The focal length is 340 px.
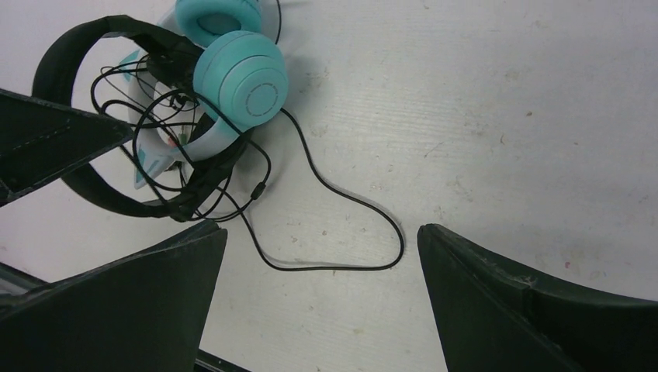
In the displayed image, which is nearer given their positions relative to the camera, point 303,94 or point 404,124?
point 404,124

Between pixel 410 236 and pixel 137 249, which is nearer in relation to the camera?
pixel 410 236

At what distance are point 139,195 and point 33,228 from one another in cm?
25.5

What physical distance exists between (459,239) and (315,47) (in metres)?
0.288

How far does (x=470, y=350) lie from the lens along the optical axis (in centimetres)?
9.7

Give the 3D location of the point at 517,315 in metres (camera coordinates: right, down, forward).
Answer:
(0.042, 0.029, 0.073)

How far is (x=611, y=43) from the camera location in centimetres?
25.9

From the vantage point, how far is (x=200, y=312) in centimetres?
12.3

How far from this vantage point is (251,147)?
385mm

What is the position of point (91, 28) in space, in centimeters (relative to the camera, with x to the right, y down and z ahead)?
(-17.8, -12.0, 25.3)

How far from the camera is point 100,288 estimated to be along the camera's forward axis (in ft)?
0.236

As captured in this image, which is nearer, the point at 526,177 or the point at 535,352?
the point at 535,352

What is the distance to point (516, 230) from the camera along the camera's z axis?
293mm

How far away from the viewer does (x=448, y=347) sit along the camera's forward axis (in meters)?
0.114

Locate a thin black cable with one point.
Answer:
(351, 198)

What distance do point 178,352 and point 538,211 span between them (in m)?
0.293

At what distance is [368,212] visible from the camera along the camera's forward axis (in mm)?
341

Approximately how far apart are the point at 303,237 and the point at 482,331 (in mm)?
288
